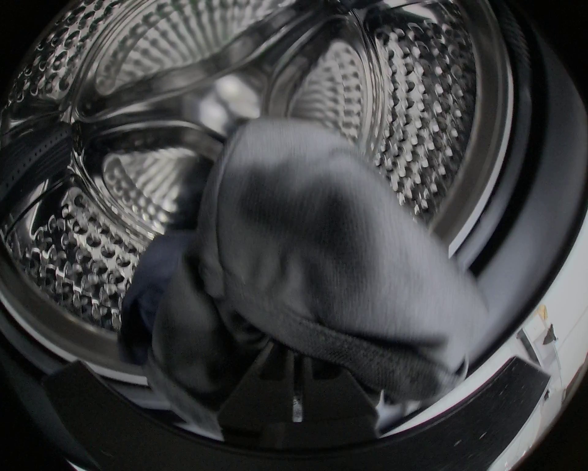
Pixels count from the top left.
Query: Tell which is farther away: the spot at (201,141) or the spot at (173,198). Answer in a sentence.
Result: Looking at the spot at (201,141) and the spot at (173,198), the one further back is the spot at (173,198).
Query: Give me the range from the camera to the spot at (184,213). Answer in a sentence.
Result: Relative to the camera, the spot at (184,213) sits at a depth of 231 millimeters.
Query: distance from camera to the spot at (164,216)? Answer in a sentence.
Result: The spot at (164,216) sits 215 millimeters from the camera.
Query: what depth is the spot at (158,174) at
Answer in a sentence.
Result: By my estimate, the spot at (158,174) is 173 millimeters from the camera.
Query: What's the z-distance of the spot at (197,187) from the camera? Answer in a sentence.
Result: The z-distance from the camera to the spot at (197,187) is 211 millimeters.
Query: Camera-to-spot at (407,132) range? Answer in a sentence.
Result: The distance between the lens and the spot at (407,132) is 188 millimeters.
